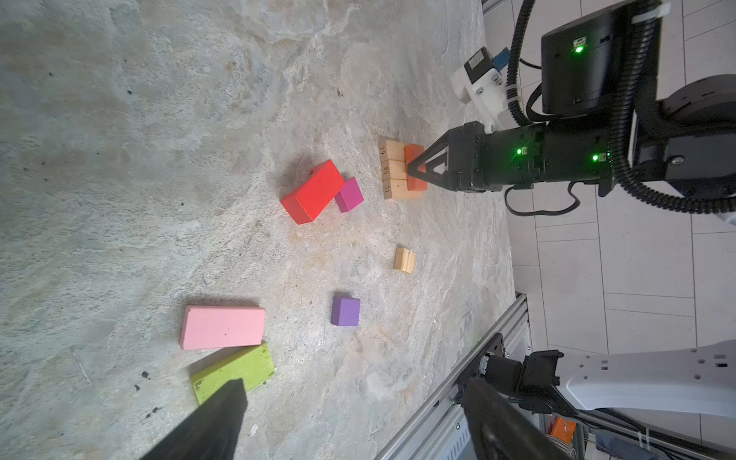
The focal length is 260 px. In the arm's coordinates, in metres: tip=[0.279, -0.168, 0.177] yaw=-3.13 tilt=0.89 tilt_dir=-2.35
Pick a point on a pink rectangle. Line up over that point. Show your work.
Pink rectangle: at (216, 326)
Going straight down, the gripper lands at: (227, 330)
Gap right in the picture ≈ -0.008 m
Gap up in the picture ≈ 0.003 m
Picture right, in the arm's axes = (cos(yaw), sin(yaw)) = (cos(-3.13), sin(-3.13)) = (-1.000, -0.012)
Picture up, in the arm's axes = (-sin(yaw), cos(yaw)) = (0.012, -1.000)
Move = gap right * picture right + gap up * picture up = -0.008 * (-1.000, -0.012) + 0.003 * (0.012, -1.000) = (0.008, -0.003) m
Target = tip + move = (0.279, -0.168) + (0.008, -0.003) = (0.287, -0.171) m
Length of the move = sqrt(0.008^2 + (-0.003)^2) = 0.009 m
Lined up before the move (within 0.02 m)? 0.009 < 0.02, so yes
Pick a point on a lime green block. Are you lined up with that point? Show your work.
Lime green block: at (249, 365)
Going straight down, the gripper lands at: (227, 330)
Gap right in the picture ≈ 0.020 m
Gap up in the picture ≈ -0.030 m
Picture right, in the arm's axes = (cos(yaw), sin(yaw)) = (cos(-3.13), sin(-3.13)) = (-1.000, -0.012)
Picture up, in the arm's axes = (-sin(yaw), cos(yaw)) = (0.012, -1.000)
Move = gap right * picture right + gap up * picture up = 0.020 * (-1.000, -0.012) + (-0.030) * (0.012, -1.000) = (-0.020, 0.030) m
Target = tip + move = (0.279, -0.168) + (-0.020, 0.030) = (0.259, -0.138) m
Length of the move = sqrt((-0.020)^2 + 0.030^2) = 0.036 m
Lined up (within 0.02 m)? 0.036 >= 0.02, so no
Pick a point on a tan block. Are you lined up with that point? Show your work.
Tan block: at (392, 166)
Going straight down, the gripper lands at: (227, 330)
Gap right in the picture ≈ 0.200 m
Gap up in the picture ≈ 0.179 m
Picture right, in the arm's axes = (cos(yaw), sin(yaw)) = (cos(-3.13), sin(-3.13)) = (-1.000, -0.012)
Picture up, in the arm's axes = (-sin(yaw), cos(yaw)) = (0.012, -1.000)
Move = gap right * picture right + gap up * picture up = 0.200 * (-1.000, -0.012) + 0.179 * (0.012, -1.000) = (-0.198, -0.181) m
Target = tip + move = (0.279, -0.168) + (-0.198, -0.181) = (0.081, -0.349) m
Length of the move = sqrt((-0.198)^2 + (-0.181)^2) = 0.268 m
Lined up (within 0.02 m)? 0.268 >= 0.02, so no
